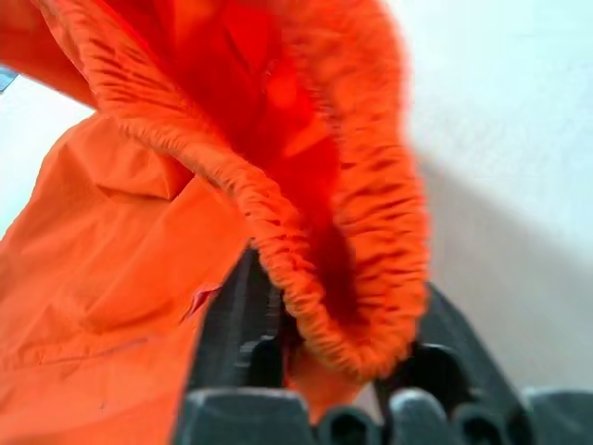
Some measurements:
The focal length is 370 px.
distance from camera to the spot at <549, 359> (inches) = 4.3
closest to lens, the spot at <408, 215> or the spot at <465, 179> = spot at <408, 215>
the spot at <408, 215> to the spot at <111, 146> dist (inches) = 8.2
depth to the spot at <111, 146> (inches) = 8.6
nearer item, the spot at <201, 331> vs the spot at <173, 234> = spot at <201, 331>
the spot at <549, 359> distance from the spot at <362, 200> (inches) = 3.7
